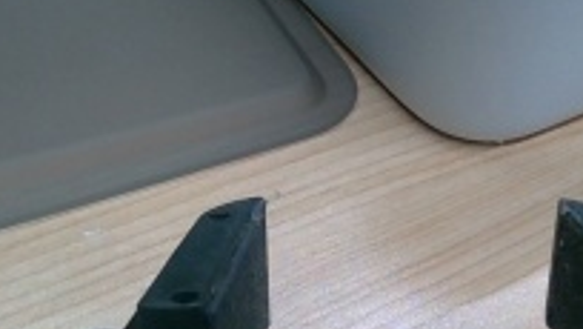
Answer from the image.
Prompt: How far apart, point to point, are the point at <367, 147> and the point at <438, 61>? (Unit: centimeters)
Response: 3.5 cm

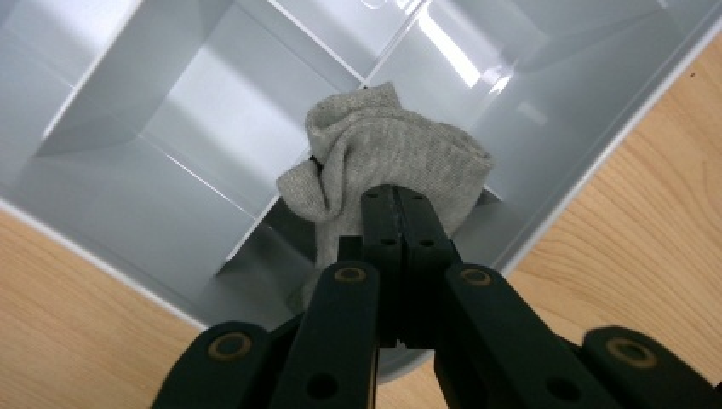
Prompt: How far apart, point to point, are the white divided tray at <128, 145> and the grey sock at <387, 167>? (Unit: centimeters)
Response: 11.5 cm

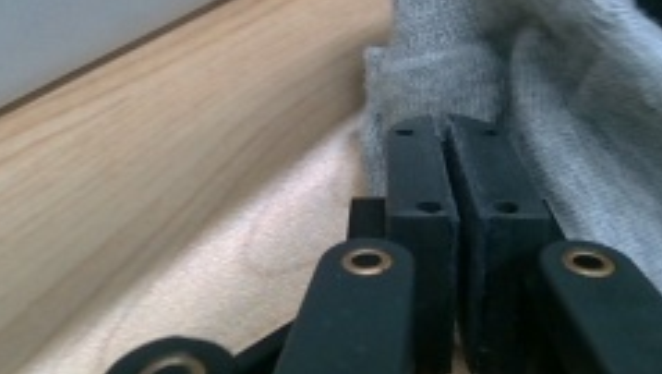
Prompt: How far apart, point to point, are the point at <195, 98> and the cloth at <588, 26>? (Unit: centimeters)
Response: 8.1 cm

